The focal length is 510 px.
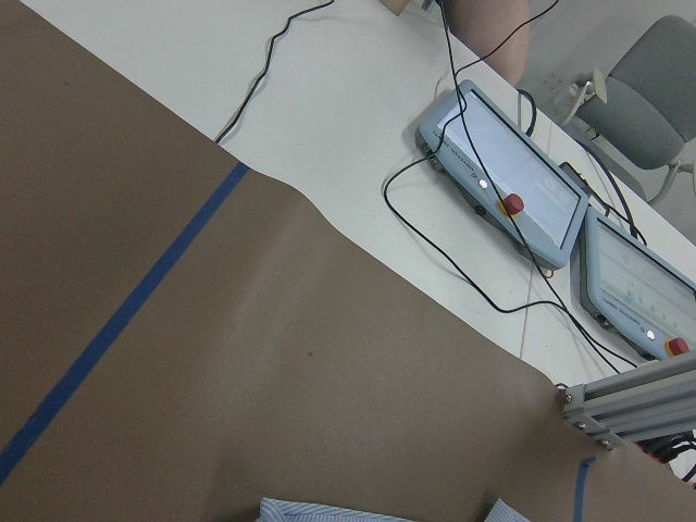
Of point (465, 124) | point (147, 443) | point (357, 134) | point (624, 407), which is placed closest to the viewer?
point (147, 443)

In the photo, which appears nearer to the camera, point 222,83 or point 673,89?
point 222,83

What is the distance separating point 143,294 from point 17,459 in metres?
0.112

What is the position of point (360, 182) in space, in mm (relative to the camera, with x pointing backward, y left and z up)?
(-649, -15, 105)

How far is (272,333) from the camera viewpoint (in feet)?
1.184

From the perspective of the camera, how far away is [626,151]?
75.21 inches

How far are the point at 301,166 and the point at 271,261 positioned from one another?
0.248 metres

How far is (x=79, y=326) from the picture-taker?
297mm

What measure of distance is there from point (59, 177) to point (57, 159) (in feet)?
0.048

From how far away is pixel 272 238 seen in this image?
39.8 cm

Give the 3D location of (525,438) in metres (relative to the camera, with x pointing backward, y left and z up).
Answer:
(-0.441, -0.155, -0.153)

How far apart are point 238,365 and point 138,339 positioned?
6.5 cm

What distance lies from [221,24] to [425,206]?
356 mm

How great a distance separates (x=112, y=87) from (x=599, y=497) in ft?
1.769

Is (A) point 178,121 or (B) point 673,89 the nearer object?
(A) point 178,121

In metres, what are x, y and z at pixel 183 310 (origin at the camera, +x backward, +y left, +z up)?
(-0.334, 0.109, -0.031)

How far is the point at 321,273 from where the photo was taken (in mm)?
408

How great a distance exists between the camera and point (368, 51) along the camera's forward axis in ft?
2.614

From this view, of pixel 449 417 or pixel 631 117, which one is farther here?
pixel 631 117

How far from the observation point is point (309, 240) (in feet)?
1.365

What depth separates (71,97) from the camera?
364mm

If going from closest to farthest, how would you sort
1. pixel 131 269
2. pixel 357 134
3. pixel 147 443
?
pixel 147 443, pixel 131 269, pixel 357 134

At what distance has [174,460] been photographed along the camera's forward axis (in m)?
0.292
